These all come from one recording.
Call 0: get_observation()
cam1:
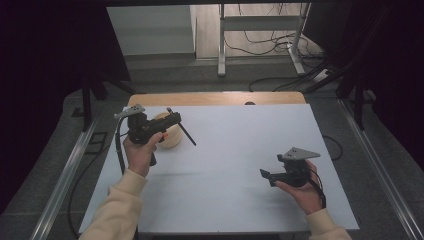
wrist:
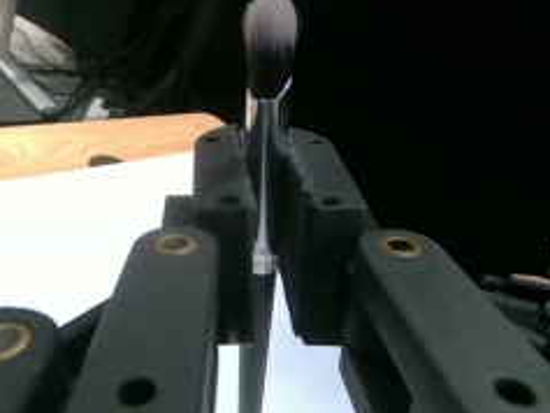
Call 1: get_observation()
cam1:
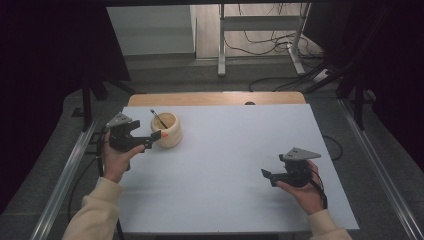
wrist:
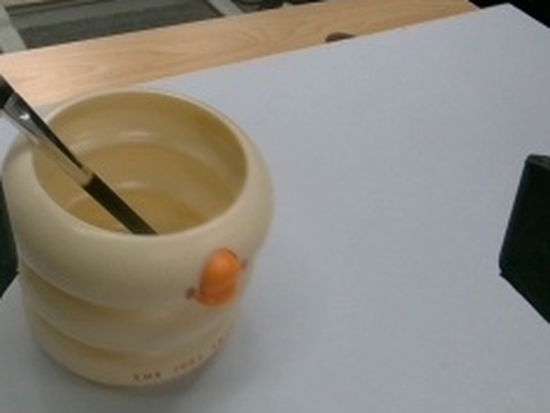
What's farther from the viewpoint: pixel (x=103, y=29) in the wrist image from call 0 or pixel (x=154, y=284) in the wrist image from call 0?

pixel (x=103, y=29) in the wrist image from call 0

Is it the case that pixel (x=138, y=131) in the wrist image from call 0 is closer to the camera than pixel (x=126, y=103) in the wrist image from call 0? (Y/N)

Y.

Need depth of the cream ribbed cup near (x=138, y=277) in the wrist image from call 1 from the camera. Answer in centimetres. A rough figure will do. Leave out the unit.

15

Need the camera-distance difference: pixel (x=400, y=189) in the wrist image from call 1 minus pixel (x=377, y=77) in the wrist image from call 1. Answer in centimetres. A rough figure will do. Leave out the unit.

-10

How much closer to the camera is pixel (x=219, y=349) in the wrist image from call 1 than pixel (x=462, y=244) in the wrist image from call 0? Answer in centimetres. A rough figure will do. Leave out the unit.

110

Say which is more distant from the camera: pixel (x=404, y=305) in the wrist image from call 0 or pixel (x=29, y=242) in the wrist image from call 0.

pixel (x=29, y=242) in the wrist image from call 0

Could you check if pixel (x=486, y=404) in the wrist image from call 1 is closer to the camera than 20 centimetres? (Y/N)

N.

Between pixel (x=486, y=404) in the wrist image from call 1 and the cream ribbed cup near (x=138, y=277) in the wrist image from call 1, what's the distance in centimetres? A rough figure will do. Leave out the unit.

20

